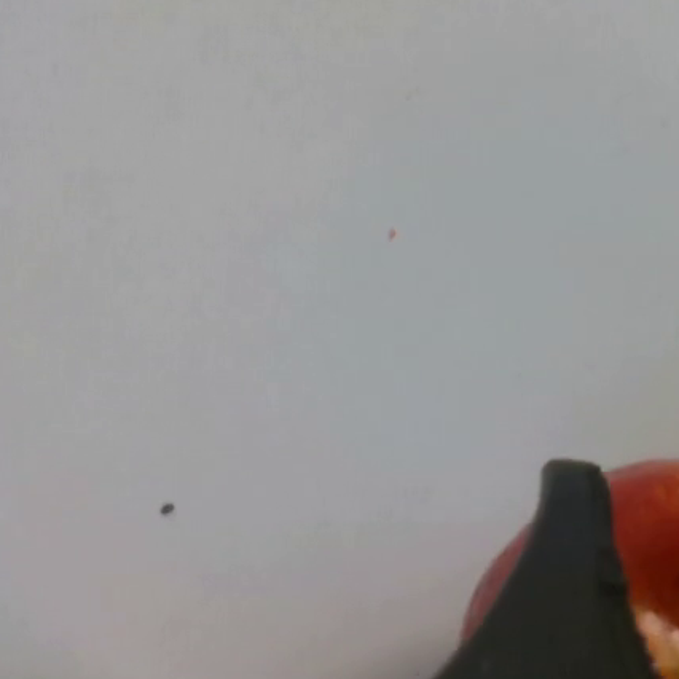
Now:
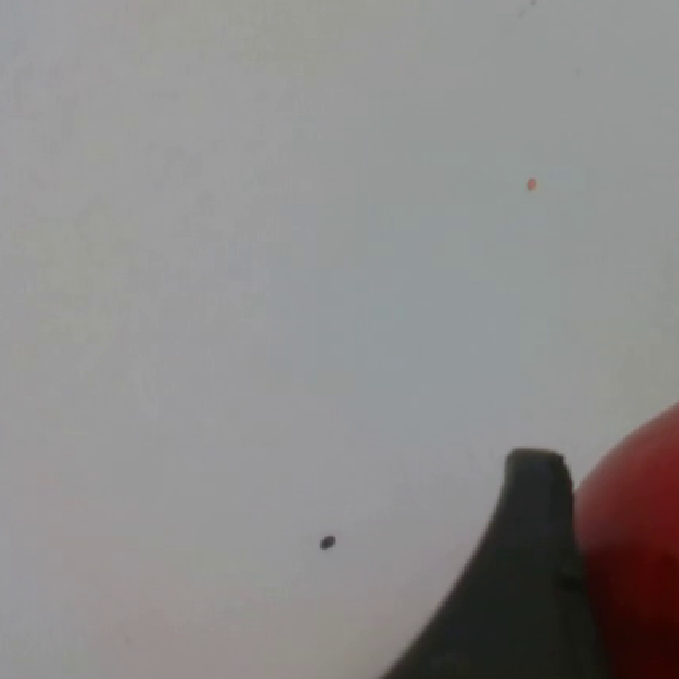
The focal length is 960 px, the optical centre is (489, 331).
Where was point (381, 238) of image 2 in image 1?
[258, 264]
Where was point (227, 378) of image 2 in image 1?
[104, 370]
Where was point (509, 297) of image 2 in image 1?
[358, 323]
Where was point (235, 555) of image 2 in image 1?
[88, 518]
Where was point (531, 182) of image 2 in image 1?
[391, 231]
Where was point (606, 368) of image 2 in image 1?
[428, 388]
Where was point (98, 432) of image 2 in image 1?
out of view
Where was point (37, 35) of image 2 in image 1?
out of view
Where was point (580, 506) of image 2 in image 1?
on the gripper
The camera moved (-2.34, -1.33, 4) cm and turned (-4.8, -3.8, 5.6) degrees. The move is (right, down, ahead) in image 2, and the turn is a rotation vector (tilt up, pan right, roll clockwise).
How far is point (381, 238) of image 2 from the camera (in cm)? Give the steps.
Match in image 1: (258, 264)
Lens distortion: small
With the camera's turn undone = (258, 264) rotated by (4.8, 3.8, -5.6) degrees = (313, 204)
Shift in x = 313 − 381 = -68 px
Pixels from centre = 313 − 489 = -176 px
Depth = (focal length × move right − pixels from centre × move ahead) ÷ shift = (960 × (-2.34) − (-176) × 4) ÷ (-68) = (-2246.4 − (-704)) ÷ (-68) = -1542.4 ÷ (-68) = 22.7 cm
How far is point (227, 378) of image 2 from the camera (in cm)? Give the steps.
Match in image 1: (104, 370)
Lens distortion: small
With the camera's turn undone = (104, 370) rotated by (4.8, 3.8, -5.6) degrees = (178, 323)
Shift in y = 323 − 378 = -55 px
Pixels from centre = 323 − 331 = -8 px
Depth = (focal length × move down − pixels from centre × move ahead) ÷ shift = (960 × (-1.33) − (-8) × 4) ÷ (-55) = (-1276.8 − (-32)) ÷ (-55) = -1244.8 ÷ (-55) = 22.6 cm
